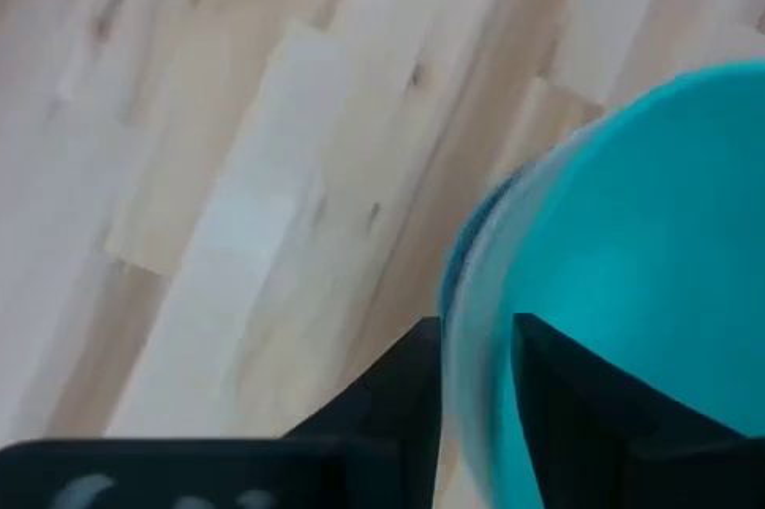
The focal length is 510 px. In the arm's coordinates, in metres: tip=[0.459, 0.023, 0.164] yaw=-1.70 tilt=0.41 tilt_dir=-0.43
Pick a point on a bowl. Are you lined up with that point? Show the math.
Bowl: at (707, 260)
Going straight down, the gripper lands at: (408, 298)
Offset right in the picture ≈ 0.097 m
Offset up in the picture ≈ 0.018 m
Picture right, in the arm's axes = (cos(yaw), sin(yaw)) = (cos(-1.70), sin(-1.70)) = (-0.129, -0.992)
Picture up, in the arm's axes = (-sin(yaw), cos(yaw)) = (0.992, -0.129)
Move = offset right × picture right + offset up × picture up = 0.097 × (-0.129, -0.992) + 0.018 × (0.992, -0.129) = (0.005, -0.099) m
Goal = tip + move = (0.459, 0.023) + (0.005, -0.099) = (0.464, -0.076) m
Distance to move = √(0.005² + (-0.099)²) = 0.099 m
Lined up (within 0.02 m)? 0.099 ≥ 0.02, so no
